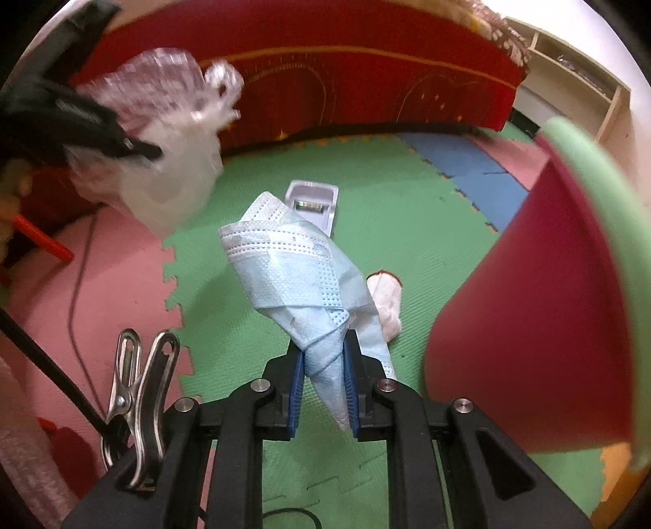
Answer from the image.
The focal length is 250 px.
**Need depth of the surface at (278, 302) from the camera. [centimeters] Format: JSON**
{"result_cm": 10.0}

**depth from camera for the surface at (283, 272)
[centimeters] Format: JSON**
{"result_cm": 10.2}

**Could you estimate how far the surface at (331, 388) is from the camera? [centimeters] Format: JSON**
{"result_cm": 10.5}

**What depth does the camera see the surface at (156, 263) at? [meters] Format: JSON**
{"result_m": 0.304}

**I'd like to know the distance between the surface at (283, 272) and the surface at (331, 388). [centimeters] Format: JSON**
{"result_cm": 5.6}

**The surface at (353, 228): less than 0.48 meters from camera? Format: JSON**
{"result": true}

